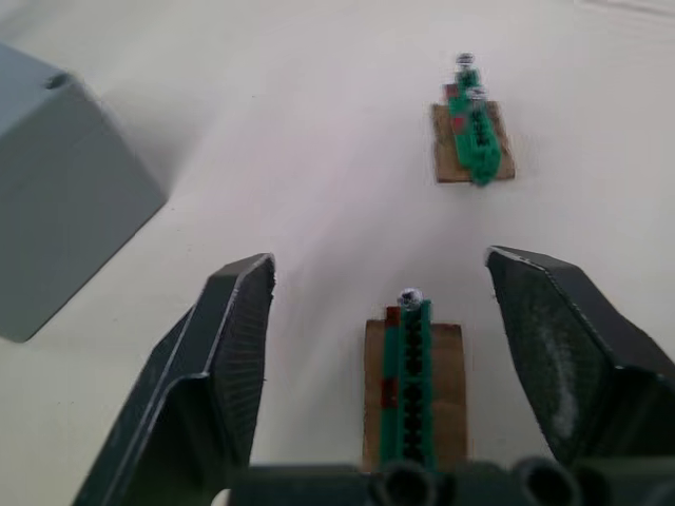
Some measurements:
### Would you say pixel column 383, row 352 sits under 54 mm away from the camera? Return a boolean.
false

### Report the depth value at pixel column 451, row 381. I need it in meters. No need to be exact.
0.10 m

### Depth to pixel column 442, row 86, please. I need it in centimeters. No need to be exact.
17 cm

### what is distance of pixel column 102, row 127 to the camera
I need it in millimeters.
127 mm

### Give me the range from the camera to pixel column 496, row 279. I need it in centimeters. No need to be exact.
11 cm

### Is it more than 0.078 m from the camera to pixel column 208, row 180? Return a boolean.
true

